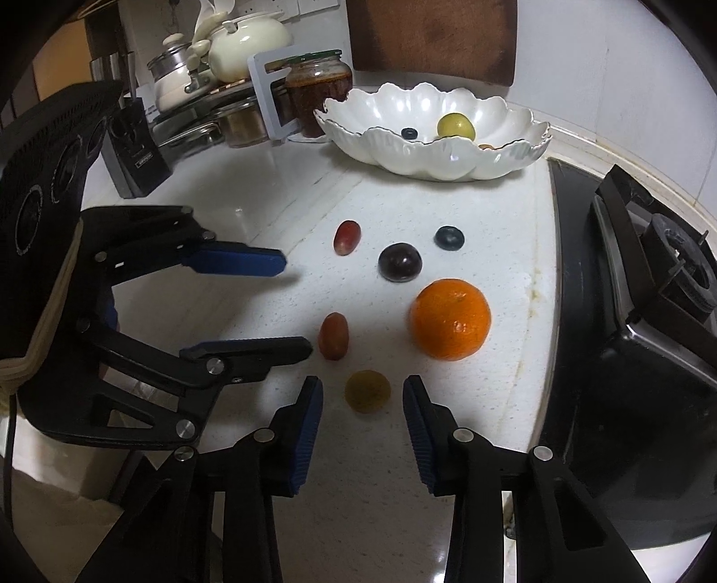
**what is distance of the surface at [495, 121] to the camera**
Roughly 303 mm from the viewpoint.

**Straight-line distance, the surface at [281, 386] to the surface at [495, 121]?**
~428 mm

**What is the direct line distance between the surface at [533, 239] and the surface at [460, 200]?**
Best guess: 80 mm.

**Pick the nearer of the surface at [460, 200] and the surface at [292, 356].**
The surface at [292, 356] sits closer.

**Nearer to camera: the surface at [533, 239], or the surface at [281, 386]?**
Looks like the surface at [281, 386].

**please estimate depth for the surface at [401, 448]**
128 mm from the camera.

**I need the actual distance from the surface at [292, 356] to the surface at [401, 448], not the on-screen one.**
Estimated: 72 mm.

